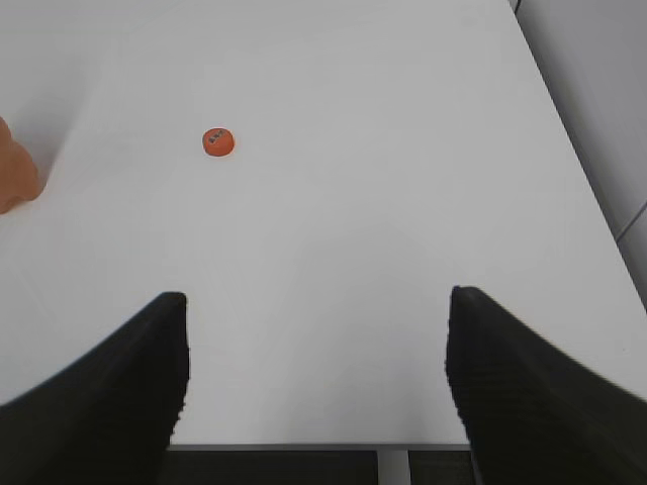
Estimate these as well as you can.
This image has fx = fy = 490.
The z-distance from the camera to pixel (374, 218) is 44 cm.
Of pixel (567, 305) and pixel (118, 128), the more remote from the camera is pixel (118, 128).
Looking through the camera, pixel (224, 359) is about 36 cm away.
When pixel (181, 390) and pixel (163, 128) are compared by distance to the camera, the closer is pixel (181, 390).
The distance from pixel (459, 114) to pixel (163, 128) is 30 cm.
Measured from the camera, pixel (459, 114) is 52 cm away.
